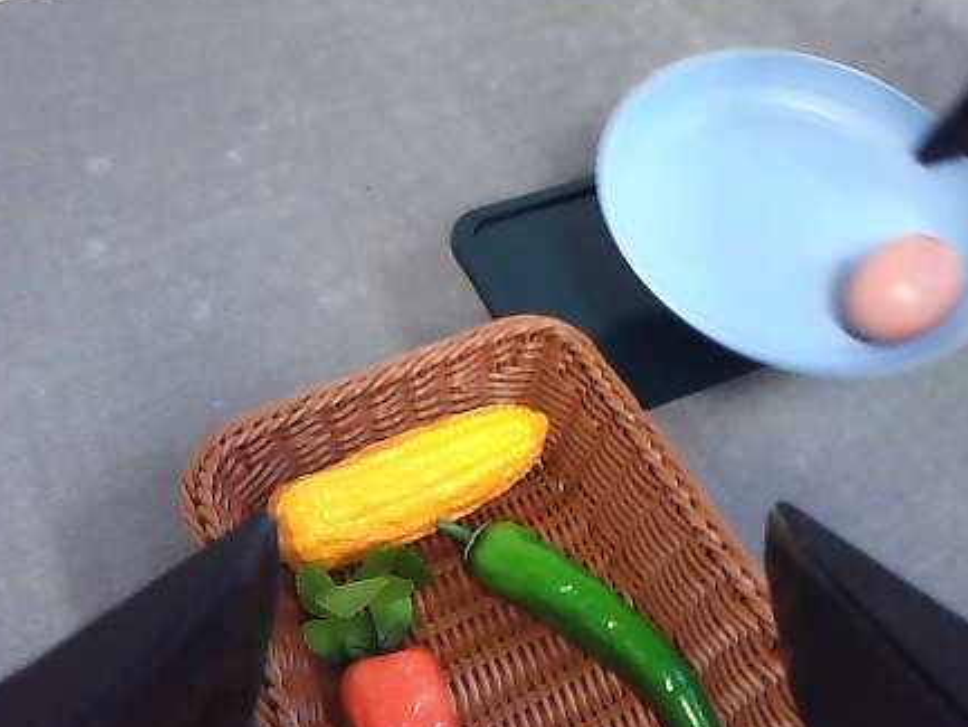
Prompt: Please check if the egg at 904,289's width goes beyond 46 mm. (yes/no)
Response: Yes

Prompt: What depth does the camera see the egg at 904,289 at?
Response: The picture puts the egg at 904,289 at a depth of 493 mm.

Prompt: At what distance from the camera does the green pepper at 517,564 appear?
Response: Relative to the camera, the green pepper at 517,564 sits at a depth of 430 mm.

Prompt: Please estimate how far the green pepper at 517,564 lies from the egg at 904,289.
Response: Straight-line distance, the green pepper at 517,564 to the egg at 904,289: 228 mm.

